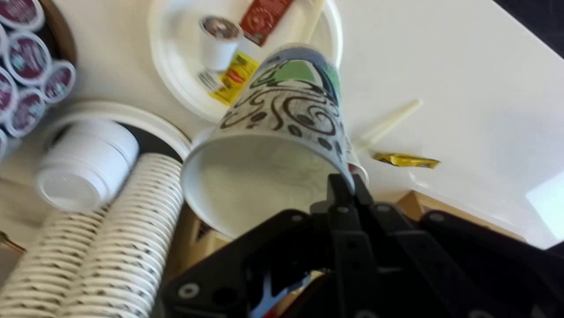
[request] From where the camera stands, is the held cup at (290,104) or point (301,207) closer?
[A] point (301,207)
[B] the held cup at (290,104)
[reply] [B] the held cup at (290,104)
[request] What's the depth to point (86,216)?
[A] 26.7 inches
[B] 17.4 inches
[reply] [B] 17.4 inches
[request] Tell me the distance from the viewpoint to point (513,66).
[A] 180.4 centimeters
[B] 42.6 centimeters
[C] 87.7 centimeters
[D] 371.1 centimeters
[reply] [B] 42.6 centimeters
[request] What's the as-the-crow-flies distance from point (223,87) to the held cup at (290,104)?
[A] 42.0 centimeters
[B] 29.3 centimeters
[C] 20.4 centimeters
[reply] [B] 29.3 centimeters
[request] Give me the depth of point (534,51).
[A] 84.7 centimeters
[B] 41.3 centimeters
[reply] [B] 41.3 centimeters
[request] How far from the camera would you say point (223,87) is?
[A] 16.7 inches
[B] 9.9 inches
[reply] [A] 16.7 inches
